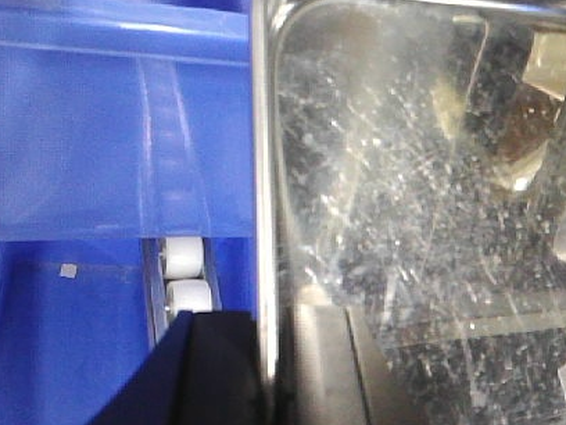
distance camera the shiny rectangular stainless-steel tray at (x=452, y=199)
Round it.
It's roughly 17 cm from the lens.

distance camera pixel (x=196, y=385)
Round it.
It's roughly 9 cm from the lens.

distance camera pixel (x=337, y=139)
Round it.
It's roughly 16 cm from the lens.

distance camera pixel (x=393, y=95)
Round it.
It's roughly 17 cm from the lens.

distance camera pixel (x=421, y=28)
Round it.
It's roughly 18 cm from the lens.

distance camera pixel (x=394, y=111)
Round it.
It's roughly 17 cm from the lens.

